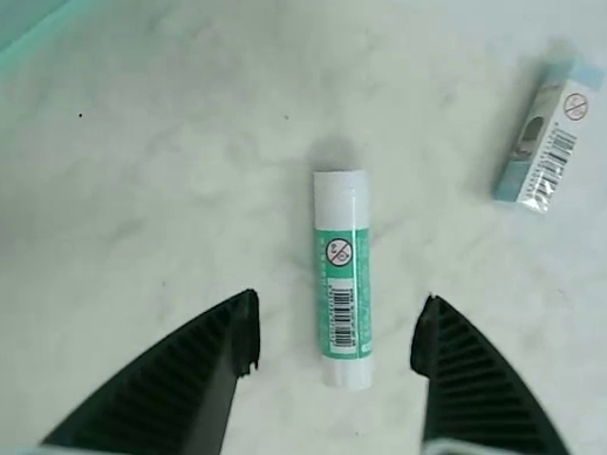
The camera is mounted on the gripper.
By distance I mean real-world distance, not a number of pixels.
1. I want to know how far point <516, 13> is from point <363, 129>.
around 7.5 centimeters
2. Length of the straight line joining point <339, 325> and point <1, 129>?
around 13.9 centimeters
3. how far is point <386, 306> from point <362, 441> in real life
around 5.7 centimeters
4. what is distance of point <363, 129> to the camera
around 20.4 centimeters
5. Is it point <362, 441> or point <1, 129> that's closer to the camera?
point <1, 129>
